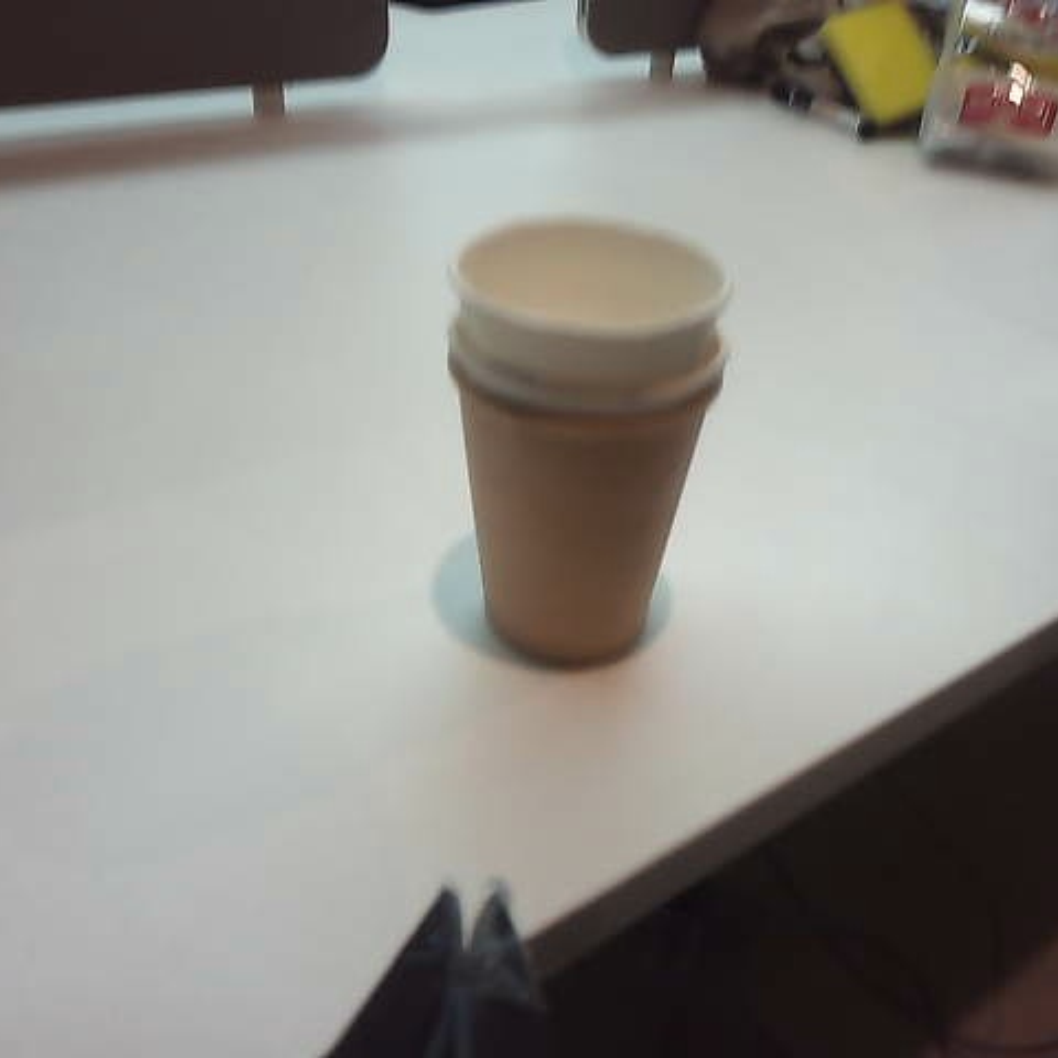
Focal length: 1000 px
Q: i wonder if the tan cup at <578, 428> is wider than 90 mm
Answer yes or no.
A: no
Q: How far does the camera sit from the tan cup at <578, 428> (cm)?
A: It's 24.7 cm away.
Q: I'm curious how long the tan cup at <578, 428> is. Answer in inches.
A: Best guess, 5.1 in.
